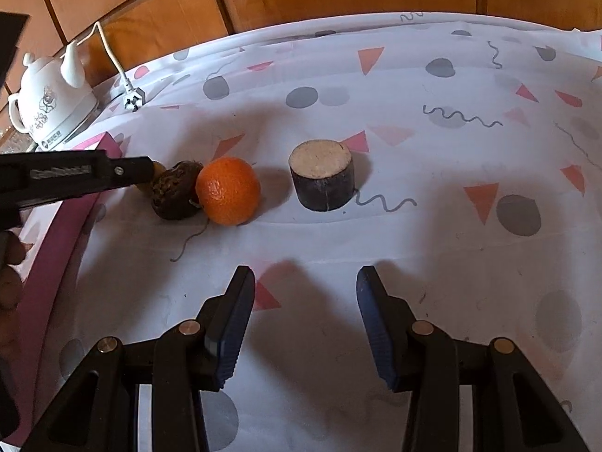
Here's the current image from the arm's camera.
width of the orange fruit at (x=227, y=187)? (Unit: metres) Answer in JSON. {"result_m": 0.034}
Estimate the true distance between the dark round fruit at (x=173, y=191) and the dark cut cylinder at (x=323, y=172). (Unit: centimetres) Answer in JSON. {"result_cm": 9.4}
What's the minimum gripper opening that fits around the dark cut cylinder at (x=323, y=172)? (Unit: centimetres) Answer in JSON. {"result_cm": 3.3}
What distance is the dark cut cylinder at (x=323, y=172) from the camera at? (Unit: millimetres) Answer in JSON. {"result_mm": 147}
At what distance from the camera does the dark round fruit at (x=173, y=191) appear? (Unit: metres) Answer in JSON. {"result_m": 0.165}
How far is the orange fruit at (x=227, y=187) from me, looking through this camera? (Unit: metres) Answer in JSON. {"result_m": 0.147}
